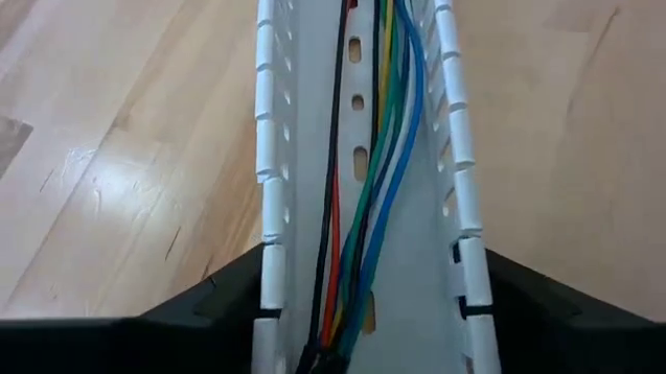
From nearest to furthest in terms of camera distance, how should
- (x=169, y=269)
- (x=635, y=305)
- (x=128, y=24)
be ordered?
(x=635, y=305) → (x=169, y=269) → (x=128, y=24)

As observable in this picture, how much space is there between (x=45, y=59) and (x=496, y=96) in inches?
9.05

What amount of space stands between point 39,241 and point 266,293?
140 millimetres

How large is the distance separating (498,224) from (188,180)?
122mm

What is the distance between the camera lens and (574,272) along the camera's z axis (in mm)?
105

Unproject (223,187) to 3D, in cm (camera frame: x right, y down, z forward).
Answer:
(-4.5, 0.0, 14.0)

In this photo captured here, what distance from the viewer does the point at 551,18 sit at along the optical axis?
128 millimetres

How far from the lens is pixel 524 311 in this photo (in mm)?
68

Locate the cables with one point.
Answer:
(376, 178)

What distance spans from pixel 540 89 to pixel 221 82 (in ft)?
0.430

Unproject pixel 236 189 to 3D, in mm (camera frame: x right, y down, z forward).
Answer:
(-39, 1, 138)

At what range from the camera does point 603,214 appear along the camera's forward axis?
0.351 ft

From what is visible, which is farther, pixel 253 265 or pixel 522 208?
pixel 522 208

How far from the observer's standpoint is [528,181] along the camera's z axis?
0.114 meters

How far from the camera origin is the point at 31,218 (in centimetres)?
15.8

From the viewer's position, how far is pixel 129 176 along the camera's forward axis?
5.99 inches

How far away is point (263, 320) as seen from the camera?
3.03 inches

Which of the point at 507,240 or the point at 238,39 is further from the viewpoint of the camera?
the point at 238,39
